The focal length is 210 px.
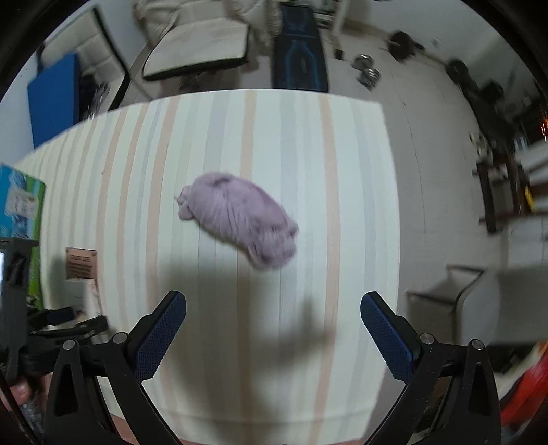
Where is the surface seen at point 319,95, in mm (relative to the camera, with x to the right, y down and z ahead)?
(53, -151, 197)

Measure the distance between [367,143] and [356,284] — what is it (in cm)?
14.4

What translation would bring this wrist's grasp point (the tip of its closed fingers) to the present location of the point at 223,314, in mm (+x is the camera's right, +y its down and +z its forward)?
(-44, 38, 47)

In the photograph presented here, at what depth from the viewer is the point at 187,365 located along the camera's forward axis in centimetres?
17.0

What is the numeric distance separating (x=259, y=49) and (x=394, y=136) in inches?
39.61

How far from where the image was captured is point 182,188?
0.604 feet

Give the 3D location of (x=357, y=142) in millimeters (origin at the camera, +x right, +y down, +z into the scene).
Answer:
(89, -92, 193)

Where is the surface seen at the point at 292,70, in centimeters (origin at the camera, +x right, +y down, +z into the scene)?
(10.9, -83.6, 86.7)

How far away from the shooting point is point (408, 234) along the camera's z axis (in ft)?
2.977

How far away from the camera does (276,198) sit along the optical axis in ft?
0.608

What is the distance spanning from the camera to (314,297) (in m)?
0.179

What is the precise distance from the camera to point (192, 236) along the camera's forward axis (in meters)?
0.181

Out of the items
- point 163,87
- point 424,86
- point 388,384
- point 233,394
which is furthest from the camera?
point 424,86

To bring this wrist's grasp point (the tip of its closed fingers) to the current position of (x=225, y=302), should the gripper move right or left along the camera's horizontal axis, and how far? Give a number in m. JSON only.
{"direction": "left", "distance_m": 0.041}

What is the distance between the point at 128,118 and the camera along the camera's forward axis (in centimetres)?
18.8

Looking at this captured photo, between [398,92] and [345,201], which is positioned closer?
[345,201]

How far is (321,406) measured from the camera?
168 millimetres

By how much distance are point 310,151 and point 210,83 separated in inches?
45.32

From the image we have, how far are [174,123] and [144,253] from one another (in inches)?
5.44

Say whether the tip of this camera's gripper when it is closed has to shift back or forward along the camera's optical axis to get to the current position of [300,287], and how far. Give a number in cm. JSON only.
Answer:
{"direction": "forward", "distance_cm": 5.0}

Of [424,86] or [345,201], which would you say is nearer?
[345,201]

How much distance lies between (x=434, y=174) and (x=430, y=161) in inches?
3.52

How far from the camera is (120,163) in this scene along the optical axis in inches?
7.24

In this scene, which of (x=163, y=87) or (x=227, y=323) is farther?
(x=163, y=87)

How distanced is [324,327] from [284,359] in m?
0.049

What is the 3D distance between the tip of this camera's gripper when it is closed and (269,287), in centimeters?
5.1

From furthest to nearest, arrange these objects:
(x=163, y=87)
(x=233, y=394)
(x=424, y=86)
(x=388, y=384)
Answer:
(x=424, y=86) > (x=163, y=87) > (x=388, y=384) > (x=233, y=394)
